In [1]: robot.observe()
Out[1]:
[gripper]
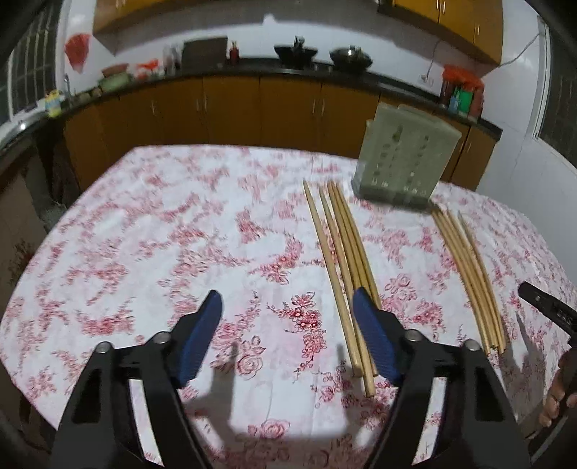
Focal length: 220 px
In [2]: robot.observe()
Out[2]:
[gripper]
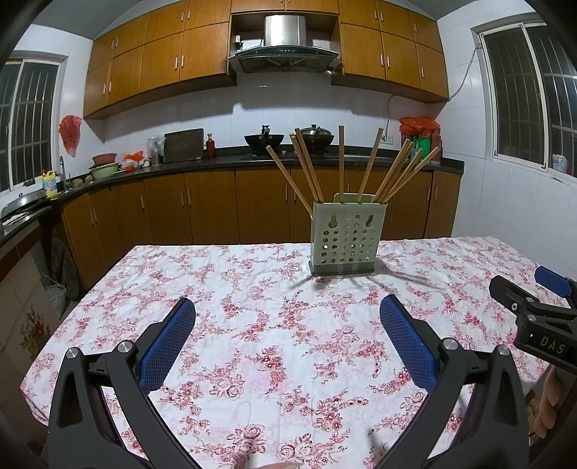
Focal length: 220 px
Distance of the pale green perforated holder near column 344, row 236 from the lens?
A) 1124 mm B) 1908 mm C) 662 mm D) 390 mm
D

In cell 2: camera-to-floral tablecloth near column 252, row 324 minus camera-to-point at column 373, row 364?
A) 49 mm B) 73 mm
B

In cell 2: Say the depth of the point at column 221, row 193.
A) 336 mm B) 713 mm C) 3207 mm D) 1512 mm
D

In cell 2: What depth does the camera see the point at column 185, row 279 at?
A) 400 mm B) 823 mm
A

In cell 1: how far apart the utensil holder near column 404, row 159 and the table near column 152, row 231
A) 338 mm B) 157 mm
A

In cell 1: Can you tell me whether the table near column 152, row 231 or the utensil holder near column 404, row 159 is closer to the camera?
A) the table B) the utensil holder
A

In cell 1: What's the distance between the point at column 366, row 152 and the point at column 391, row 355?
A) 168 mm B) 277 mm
B

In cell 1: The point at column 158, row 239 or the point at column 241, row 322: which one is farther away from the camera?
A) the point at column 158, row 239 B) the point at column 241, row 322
A

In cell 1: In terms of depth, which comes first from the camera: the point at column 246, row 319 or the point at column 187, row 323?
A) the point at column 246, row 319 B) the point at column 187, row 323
B

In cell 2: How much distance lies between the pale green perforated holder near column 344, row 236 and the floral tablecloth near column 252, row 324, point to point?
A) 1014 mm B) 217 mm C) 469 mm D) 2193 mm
B

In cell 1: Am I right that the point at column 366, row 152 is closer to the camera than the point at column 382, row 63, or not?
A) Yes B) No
A

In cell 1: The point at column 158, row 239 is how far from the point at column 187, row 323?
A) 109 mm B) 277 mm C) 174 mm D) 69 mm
C

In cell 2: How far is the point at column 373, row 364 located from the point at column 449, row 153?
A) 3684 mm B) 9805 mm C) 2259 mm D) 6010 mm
C

